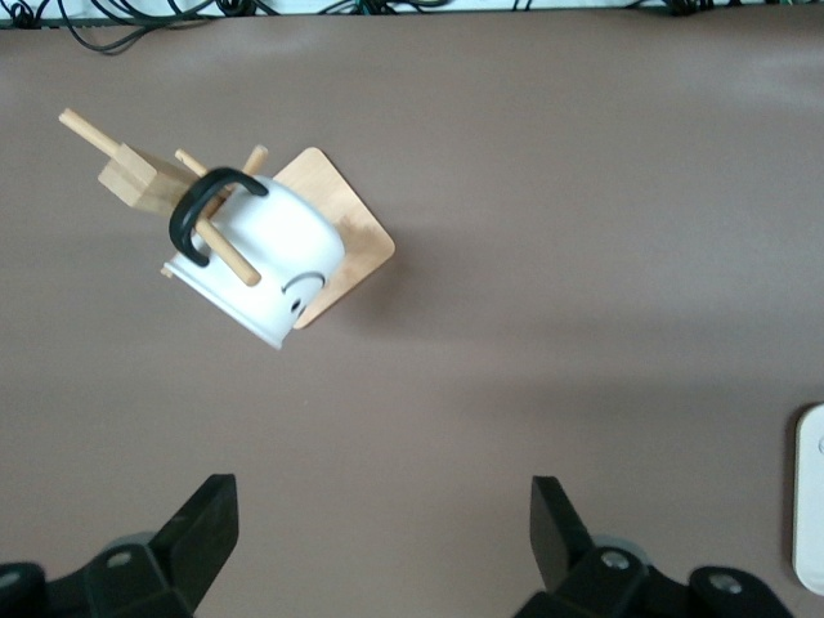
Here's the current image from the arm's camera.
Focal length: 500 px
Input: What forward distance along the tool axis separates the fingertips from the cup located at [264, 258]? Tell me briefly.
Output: 159mm.
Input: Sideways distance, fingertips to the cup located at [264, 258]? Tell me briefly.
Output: 86mm to the left, approximately.
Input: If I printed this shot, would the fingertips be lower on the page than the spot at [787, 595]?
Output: No.
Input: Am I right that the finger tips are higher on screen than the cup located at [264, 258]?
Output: No.
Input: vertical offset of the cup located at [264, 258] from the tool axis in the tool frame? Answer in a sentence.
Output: That's 84mm up, gripper frame.
